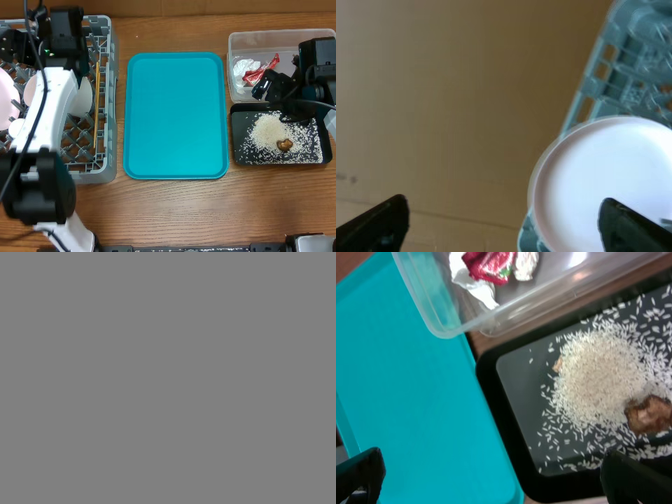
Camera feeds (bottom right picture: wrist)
The lateral move that lines the hand up with the teal serving tray @ (389, 393) is 16.7 cm to the left.
From the hand's current position, the black tray @ (514, 393) is to the right.
The gripper is lined up with the red-and-white wrapper @ (493, 265) once it moves 0.1 cm to the right and 7.9 cm up.
In the photo, the brown chunk @ (651, 413) is found to the right of the gripper.
